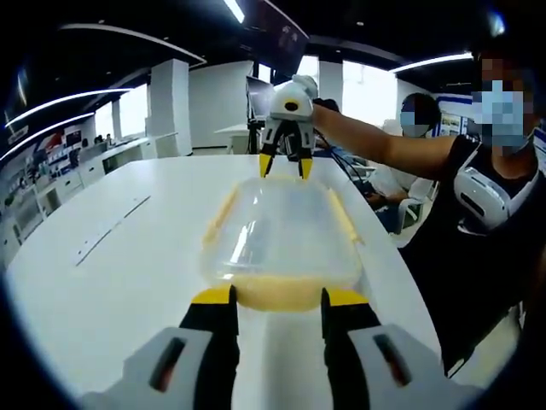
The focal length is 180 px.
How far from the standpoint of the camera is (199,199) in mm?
399

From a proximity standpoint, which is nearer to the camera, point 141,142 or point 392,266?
point 392,266

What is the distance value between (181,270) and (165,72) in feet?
15.206

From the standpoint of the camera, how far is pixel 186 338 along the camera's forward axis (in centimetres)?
5.0

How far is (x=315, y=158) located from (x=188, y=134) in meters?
4.229

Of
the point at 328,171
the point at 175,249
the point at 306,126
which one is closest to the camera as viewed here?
the point at 175,249

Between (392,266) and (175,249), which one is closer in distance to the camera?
(392,266)

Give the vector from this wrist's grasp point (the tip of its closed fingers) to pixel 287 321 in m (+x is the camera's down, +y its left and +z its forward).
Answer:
(0.073, -0.014, 0.035)

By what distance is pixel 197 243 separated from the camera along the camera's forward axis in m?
0.264

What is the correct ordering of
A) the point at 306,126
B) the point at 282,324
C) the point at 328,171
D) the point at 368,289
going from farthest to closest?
the point at 328,171 → the point at 306,126 → the point at 368,289 → the point at 282,324

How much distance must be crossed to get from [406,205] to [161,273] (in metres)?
1.007

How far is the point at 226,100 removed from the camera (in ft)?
13.249

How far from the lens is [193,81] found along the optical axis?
371.0cm

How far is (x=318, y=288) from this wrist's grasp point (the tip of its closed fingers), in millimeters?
34

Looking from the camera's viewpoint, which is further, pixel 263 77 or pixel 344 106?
pixel 344 106

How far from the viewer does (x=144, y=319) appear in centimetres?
13.2

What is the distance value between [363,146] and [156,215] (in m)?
0.495

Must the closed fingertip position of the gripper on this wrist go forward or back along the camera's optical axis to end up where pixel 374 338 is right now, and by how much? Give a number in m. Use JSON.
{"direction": "back", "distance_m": 0.078}

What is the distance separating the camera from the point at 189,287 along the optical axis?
0.621ft

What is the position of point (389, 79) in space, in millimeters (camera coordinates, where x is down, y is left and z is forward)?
(-3643, -3289, 3549)

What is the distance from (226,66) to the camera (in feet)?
11.845

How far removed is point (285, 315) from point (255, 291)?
0.086 metres

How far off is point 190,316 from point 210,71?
5.401m

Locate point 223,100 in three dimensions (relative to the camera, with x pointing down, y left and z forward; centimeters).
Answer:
(-273.8, 143.4, 403.2)

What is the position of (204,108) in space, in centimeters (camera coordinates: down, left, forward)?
(-260.0, 197.9, 408.6)

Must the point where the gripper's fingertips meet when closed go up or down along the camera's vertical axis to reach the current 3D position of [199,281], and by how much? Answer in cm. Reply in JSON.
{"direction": "down", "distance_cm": 4.8}

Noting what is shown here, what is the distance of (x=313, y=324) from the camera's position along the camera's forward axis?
15.6 centimetres
